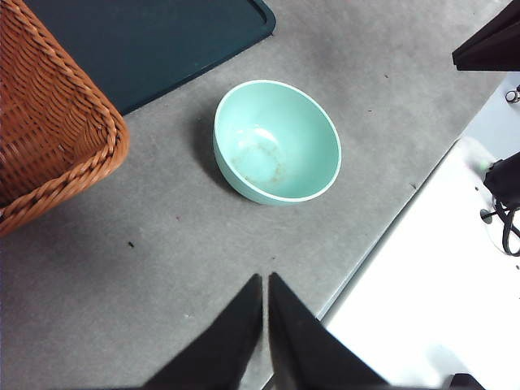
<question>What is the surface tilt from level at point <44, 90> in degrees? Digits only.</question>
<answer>66</answer>
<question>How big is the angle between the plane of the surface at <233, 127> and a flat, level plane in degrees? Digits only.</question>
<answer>59</answer>
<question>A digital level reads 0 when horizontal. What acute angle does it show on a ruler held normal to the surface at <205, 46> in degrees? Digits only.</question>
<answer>89</answer>
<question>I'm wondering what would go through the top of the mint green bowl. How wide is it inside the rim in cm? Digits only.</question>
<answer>11</answer>
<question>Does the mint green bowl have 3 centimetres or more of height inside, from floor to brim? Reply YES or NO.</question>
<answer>YES</answer>
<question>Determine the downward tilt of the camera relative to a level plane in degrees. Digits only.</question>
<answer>59</answer>
